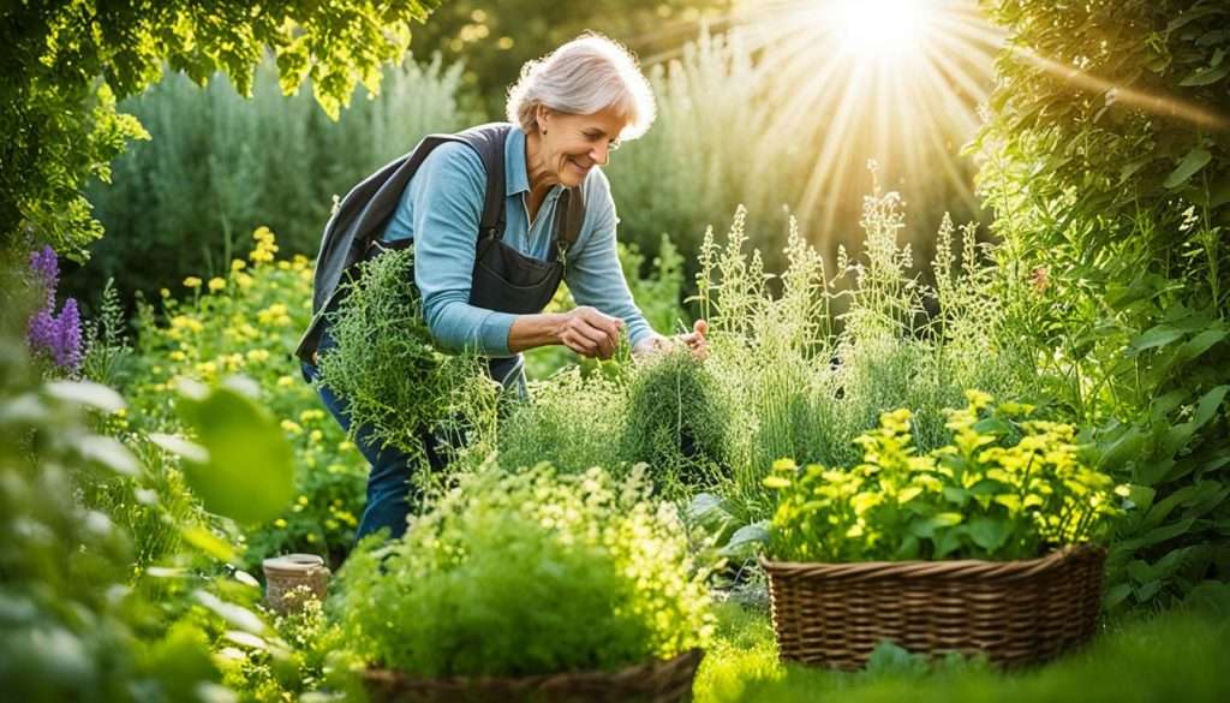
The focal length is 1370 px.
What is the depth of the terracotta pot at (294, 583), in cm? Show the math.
Edges: (263, 575), (330, 575)
Physical size ≈ 21.5 cm
Size in pixels = 330 - 263 = 67 px
Distance = focal length * physical size / size in pixels = 1370 * 21.5 / 67 = 439.6 cm
